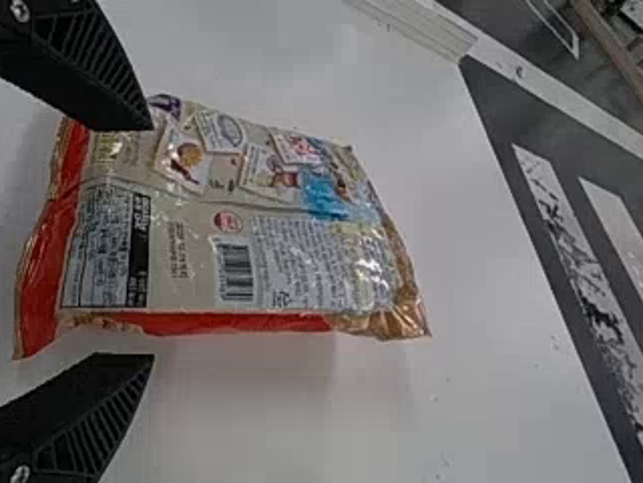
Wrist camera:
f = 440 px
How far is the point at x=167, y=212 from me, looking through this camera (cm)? Relative to the camera, the point at x=167, y=212 sits at a depth of 20.8 centimeters.
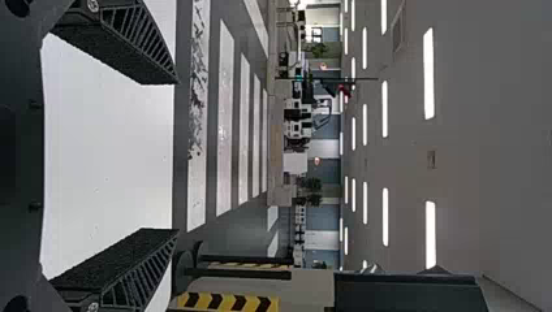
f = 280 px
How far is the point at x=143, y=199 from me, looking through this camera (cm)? Relative to the camera, the point at x=143, y=199 sits at a depth of 50.7 centimeters.
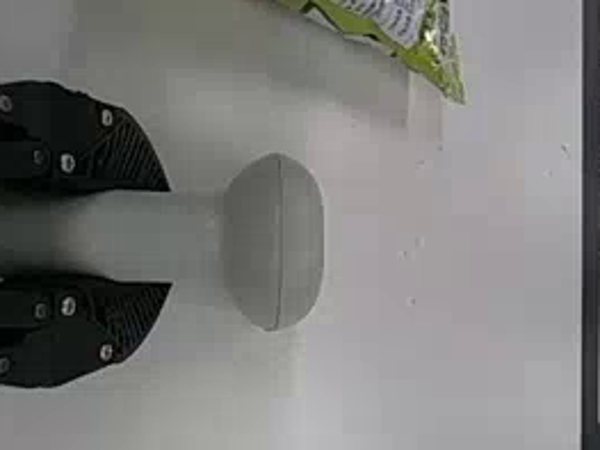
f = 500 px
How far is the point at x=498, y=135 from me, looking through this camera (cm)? Relative to the camera, the point at x=498, y=135 sits at a depth of 37.0 centimeters.
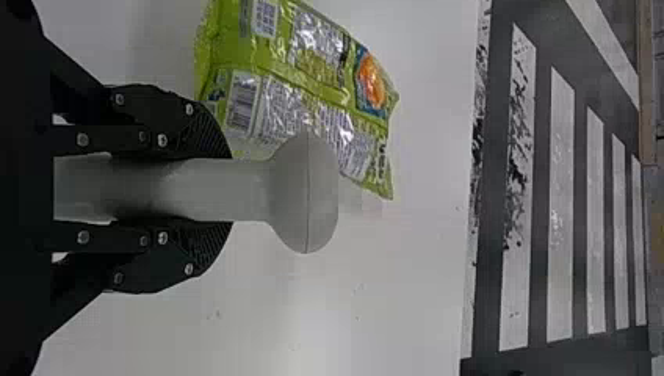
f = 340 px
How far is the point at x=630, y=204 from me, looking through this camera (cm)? Relative to the camera, the point at x=630, y=204 sits at a depth of 439.0 centimeters.
